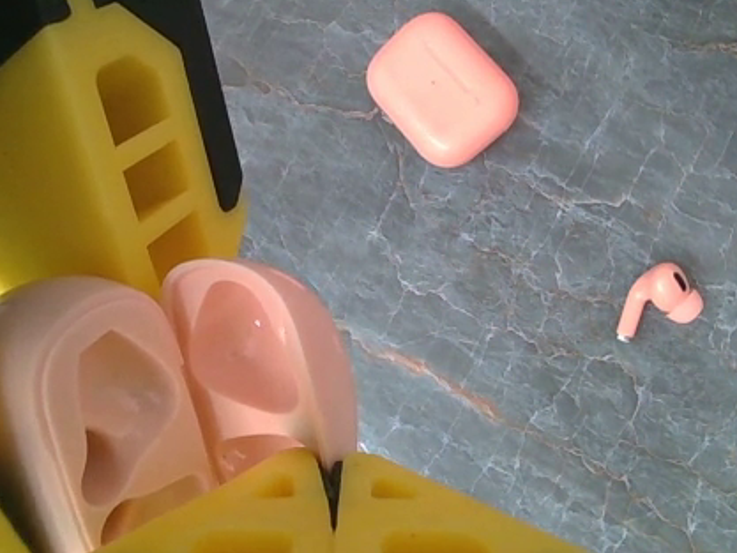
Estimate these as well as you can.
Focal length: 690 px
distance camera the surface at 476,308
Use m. 0.279m
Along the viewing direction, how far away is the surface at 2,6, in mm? 75mm
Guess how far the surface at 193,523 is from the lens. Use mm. 73mm
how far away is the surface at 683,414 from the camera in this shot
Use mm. 254mm
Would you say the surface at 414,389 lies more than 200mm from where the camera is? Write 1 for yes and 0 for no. 1
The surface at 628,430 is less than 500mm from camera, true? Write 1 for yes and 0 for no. 1
